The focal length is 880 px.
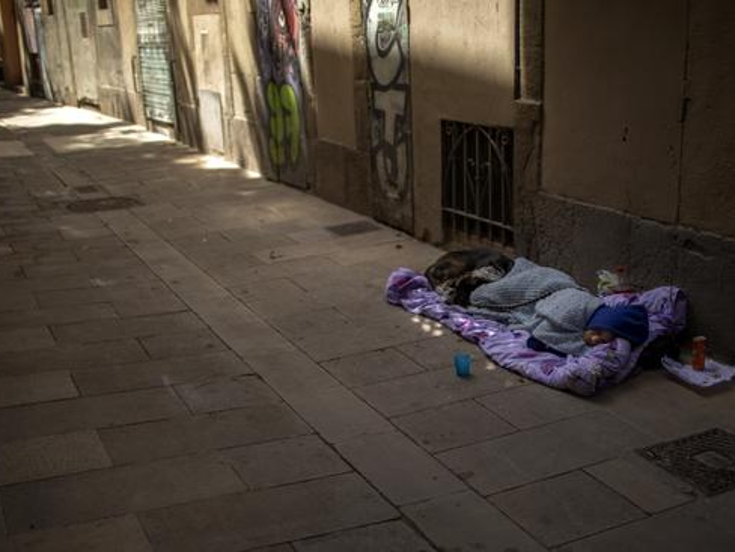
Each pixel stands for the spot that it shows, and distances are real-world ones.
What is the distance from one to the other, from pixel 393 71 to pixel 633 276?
352 cm

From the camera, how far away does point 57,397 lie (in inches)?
194

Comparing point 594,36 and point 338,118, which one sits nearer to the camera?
point 594,36

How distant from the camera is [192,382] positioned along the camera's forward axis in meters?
5.09

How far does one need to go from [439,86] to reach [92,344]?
11.8 ft

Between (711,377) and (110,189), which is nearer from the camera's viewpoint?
(711,377)

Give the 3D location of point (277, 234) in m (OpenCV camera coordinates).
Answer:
(-0.87, -0.40, 8.56)

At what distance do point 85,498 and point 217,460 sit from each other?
2.00 ft

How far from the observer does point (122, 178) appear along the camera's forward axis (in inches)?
471

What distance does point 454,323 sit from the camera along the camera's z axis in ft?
19.0

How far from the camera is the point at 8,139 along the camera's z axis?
16.3 metres

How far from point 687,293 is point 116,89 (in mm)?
15916

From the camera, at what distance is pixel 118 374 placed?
17.1ft

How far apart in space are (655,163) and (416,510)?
2.81 m

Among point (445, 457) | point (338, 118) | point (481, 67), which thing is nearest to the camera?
point (445, 457)

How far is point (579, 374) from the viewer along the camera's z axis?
4.67m

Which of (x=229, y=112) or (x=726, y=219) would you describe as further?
(x=229, y=112)

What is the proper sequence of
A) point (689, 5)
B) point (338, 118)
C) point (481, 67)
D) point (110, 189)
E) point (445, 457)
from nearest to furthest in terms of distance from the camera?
point (445, 457) → point (689, 5) → point (481, 67) → point (338, 118) → point (110, 189)

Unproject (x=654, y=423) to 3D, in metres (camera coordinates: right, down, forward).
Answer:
(1.45, 0.74, 4.39)

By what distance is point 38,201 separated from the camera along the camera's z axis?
415 inches

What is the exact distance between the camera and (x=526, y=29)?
6.25 metres

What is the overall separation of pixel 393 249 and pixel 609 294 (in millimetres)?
2627

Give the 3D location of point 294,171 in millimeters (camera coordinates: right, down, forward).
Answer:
(-888, -1275, 10724)
